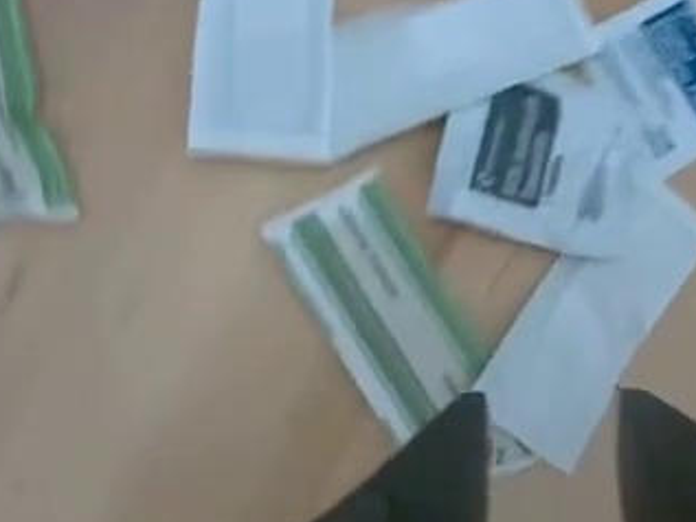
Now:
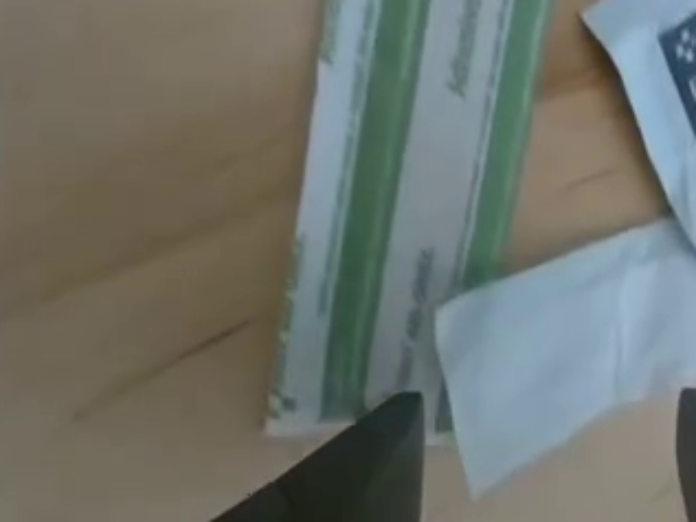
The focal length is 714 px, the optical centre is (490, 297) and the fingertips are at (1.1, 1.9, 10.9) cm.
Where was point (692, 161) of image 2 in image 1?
[541, 220]
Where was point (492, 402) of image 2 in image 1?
[539, 416]
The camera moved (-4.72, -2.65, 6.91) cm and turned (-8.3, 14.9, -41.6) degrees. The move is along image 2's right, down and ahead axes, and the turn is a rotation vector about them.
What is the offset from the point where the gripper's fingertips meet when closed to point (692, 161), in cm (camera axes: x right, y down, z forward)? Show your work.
Match in image 1: (541, 220)
Lens distortion: small
Corrected for the turn = (541, 220) rotated by (8.3, -14.9, 41.6) degrees = (446, 110)
Disparity in x = 446 - 692 = -246 px
Pixels from centre = 446 - 490 = -44 px
Depth = (focal length * move right - pixels from centre * move ahead) / disparity = (714 * (-4.72) - (-44) * 6.91) / (-246) = (-3370.08 - (-304.04)) / (-246) = -3066.04 / (-246) = 12.5 cm
Right of the camera = (x - centre x) * depth / focal length = (692 - 490) * 12.5 / 714 = 3.5 cm
Down from the camera = (y - centre y) * depth / focal length = (161 - 297) * 12.5 / 714 = -2.4 cm
Offset = (right, down, depth) - fingertips = (3.5, -2.4, 12.5) - (1.1, 1.9, 10.9) = (2.4, -4.3, 1.6) cm
Between the fingers? no
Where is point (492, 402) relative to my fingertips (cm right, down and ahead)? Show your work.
Match in image 1: (539, 416)
Lens distortion: small
Corrected for the turn = (539, 416) rotated by (8.3, -14.9, 41.6) degrees = (311, 258)
Disparity in x = 311 - 492 = -181 px
Pixels from centre = 311 - 490 = -179 px
Depth = (focal length * move right - pixels from centre * move ahead) / disparity = (714 * (-4.72) - (-179) * 6.91) / (-181) = (-3370.08 - (-1236.89)) / (-181) = -2133.19 / (-181) = 11.8 cm
Right of the camera = (x - centre x) * depth / focal length = (492 - 490) * 11.8 / 714 = 0.0 cm
Down from the camera = (y - centre y) * depth / focal length = (402 - 297) * 11.8 / 714 = 1.7 cm
Offset = (right, down, depth) - fingertips = (0.0, 1.7, 11.8) - (1.1, 1.9, 10.9) = (-1.1, -0.2, 0.9) cm
Between the fingers? maybe
